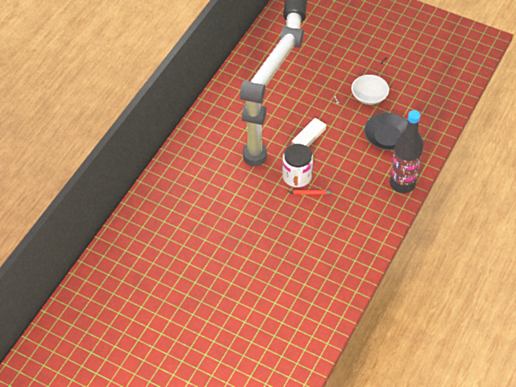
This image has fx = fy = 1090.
1. What depth does the camera see the jar at 297,165 at? Round it. Tell me briefly.
The range from the camera to the jar at 297,165 is 304 cm.
2. What's the distance from my viewpoint to the plate at 384,130? Round it. Tell me briefly.
From the lens, the plate at 384,130 is about 324 cm away.
3. depth check: point 391,249 beyond point 423,330? Yes or no?
no
4. How much distance separates the camera from point 462,151? Round it. Tell me briefly.
Seen from the camera, point 462,151 lies at a depth of 422 cm.
5. Work out how far the bowl at 370,89 is from the camera's viewpoint. Round it. Tell me briefly.
Along the camera's viewing axis, the bowl at 370,89 is 333 cm out.
6. How far from the camera would you say point 345,60 is? Round it. Tell me briefly.
Looking through the camera, point 345,60 is about 341 cm away.
7. Please give distance of the bowl at 370,89 from point 423,330. Round it. Tell me briefly.
Going straight from the bowl at 370,89 to point 423,330 covers 93 cm.
